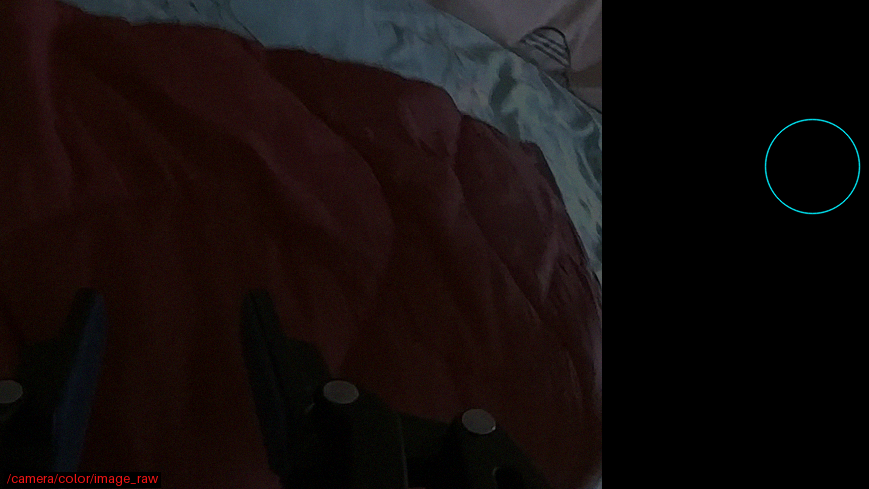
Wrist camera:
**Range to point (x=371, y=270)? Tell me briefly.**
19.5 cm or so.

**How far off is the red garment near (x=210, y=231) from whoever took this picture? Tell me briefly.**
The red garment near (x=210, y=231) sits about 16.6 cm away.

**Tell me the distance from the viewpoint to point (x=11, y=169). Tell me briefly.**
It's roughly 13.4 cm from the lens.

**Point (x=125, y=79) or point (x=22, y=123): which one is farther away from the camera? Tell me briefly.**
Point (x=125, y=79).

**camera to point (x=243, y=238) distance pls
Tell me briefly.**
The depth is 17.1 cm.

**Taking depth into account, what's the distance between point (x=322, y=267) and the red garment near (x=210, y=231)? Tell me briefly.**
It's about 4.6 cm.

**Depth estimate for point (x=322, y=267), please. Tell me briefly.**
Depth: 18.3 cm.

